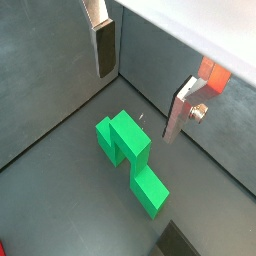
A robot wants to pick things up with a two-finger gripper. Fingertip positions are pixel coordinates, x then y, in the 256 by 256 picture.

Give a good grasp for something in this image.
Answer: [[114, 168], [146, 132]]

